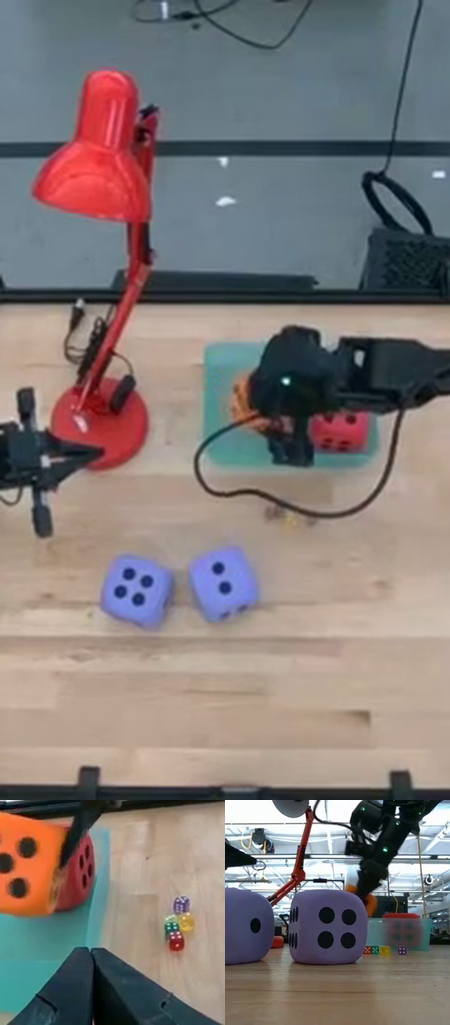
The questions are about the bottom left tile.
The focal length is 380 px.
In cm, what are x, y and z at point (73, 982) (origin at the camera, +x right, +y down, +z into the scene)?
(-0.9, 1.5, 8.2)

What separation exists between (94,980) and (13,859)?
0.798 ft

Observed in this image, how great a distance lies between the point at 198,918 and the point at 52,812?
0.40 metres

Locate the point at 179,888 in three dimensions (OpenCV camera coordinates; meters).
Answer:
(0.075, -0.028, 0.453)

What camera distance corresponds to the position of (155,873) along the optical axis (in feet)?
1.60

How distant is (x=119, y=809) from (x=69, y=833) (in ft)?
1.24

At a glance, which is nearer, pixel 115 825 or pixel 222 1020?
pixel 222 1020

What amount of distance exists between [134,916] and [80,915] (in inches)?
2.36

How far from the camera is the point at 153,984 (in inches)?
3.29

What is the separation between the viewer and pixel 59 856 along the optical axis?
31.7 centimetres

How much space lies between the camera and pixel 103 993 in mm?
87

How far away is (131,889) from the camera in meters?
0.46

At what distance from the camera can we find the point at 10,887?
1.029ft

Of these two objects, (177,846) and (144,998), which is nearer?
(144,998)

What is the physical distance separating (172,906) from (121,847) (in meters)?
0.17

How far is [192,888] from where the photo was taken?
1.478 ft

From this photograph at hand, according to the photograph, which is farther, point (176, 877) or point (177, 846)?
point (177, 846)

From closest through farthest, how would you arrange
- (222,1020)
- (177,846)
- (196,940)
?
(222,1020), (196,940), (177,846)

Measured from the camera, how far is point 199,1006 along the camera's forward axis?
313 millimetres

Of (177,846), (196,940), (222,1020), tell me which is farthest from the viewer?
(177,846)

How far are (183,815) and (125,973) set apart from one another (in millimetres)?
567

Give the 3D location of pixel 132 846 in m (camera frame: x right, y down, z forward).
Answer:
(0.028, -0.095, 0.551)

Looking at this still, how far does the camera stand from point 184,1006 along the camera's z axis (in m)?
0.07
